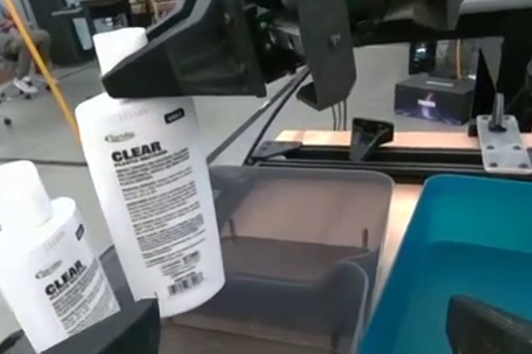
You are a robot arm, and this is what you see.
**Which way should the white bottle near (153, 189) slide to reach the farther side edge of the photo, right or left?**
right

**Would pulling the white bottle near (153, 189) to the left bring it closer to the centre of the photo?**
no

